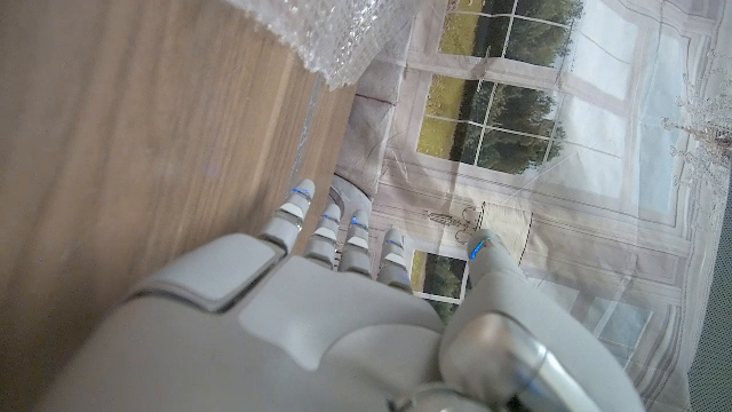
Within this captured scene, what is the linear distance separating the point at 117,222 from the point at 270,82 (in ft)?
0.388

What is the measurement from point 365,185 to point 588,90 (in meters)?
0.485

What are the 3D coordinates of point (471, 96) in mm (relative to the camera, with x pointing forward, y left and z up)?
(528, -210, 227)

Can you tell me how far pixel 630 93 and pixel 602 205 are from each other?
0.235m

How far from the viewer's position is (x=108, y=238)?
0.289ft

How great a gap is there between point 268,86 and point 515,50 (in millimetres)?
537

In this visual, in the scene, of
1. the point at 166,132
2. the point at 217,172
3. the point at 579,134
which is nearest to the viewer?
the point at 166,132

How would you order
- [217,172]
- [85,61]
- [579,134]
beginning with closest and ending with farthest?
[85,61] → [217,172] → [579,134]

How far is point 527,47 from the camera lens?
1.647ft

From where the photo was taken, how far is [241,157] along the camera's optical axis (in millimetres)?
159

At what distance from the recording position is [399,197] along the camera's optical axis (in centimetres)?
56.7

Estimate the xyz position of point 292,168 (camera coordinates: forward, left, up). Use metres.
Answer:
(0.260, 0.080, 0.044)

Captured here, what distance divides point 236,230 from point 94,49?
12.0 cm

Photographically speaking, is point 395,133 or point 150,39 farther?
point 395,133

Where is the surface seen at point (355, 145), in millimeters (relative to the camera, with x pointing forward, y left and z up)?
(556, 34, 140)

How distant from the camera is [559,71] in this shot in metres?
0.501

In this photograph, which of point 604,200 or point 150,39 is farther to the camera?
point 604,200

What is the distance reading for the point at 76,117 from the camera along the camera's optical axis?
7.0 cm

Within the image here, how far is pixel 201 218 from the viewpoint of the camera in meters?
0.136

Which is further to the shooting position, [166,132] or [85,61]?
[166,132]

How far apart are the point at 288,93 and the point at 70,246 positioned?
0.534 feet

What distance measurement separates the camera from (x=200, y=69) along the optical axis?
0.107 m

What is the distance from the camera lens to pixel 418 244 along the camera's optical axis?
1.872ft
